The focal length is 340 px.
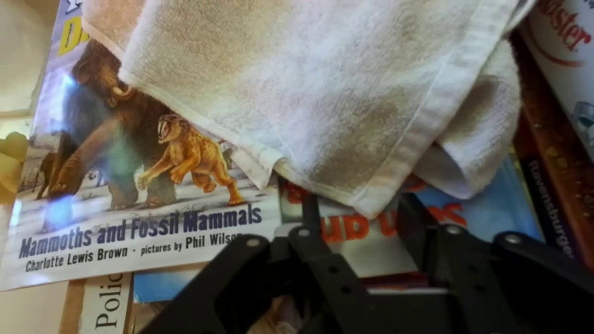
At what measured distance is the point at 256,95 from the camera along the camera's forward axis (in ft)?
0.577

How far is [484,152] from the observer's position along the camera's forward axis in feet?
0.505

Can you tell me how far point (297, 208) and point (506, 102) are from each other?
0.106 metres

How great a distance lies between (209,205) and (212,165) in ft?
0.067

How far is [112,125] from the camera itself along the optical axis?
186 millimetres

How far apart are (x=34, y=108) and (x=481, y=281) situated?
30.2cm

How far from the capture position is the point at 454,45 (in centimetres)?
15.5

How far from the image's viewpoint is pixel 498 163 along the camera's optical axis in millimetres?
162

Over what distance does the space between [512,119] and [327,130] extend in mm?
83

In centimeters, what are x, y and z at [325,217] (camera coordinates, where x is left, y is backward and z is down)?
(-1.3, -16.9, 2.4)

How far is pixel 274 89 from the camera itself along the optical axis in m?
0.172

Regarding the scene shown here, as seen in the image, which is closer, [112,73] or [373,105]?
[373,105]

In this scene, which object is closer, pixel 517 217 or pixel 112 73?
pixel 517 217

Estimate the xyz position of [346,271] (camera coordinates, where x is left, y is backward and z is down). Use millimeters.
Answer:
(-13, -96, 29)

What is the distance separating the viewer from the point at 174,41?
17.5 cm

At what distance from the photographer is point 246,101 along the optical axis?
17.7cm

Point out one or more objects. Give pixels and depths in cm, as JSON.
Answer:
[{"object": "off-white towel", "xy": [315, 83], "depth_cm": 16.2}]

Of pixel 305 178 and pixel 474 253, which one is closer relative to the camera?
pixel 474 253
